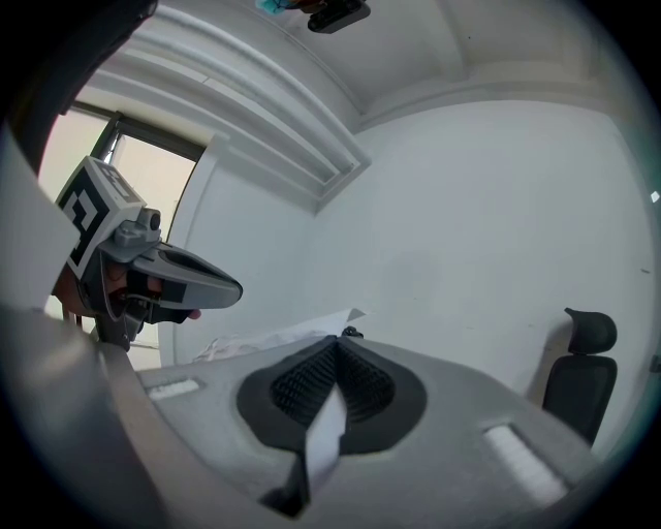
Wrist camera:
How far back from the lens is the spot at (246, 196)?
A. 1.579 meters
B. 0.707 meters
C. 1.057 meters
C.
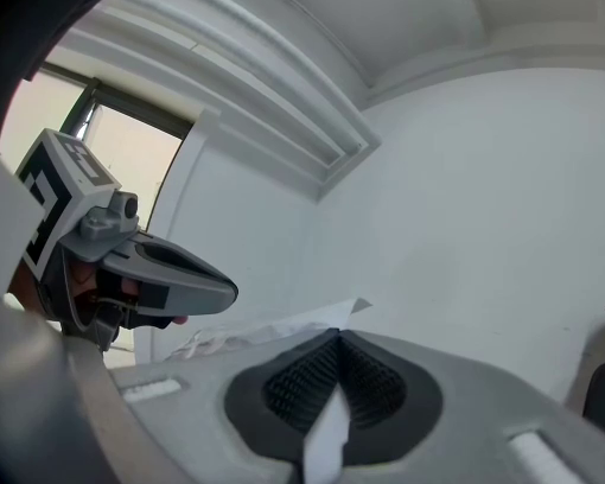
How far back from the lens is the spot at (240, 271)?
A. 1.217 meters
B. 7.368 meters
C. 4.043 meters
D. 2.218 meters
A.
